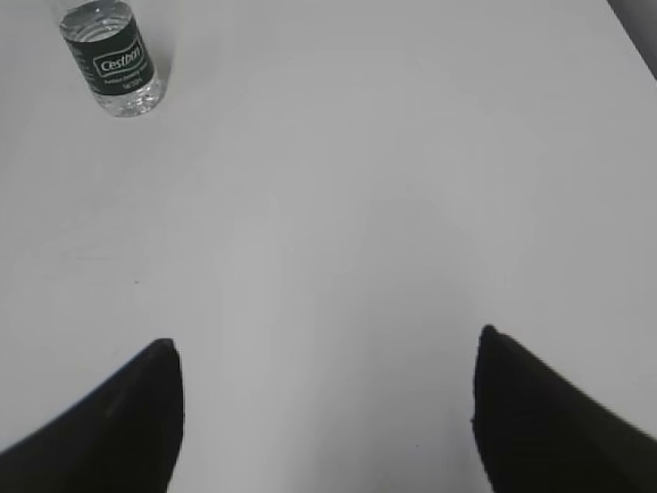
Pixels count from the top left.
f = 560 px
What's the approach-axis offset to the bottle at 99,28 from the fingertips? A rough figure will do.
approx. 38 cm
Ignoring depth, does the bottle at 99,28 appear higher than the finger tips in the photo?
yes
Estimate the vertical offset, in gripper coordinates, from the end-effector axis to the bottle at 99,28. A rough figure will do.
5 cm up
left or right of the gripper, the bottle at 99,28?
left
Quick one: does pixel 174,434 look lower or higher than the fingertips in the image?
lower
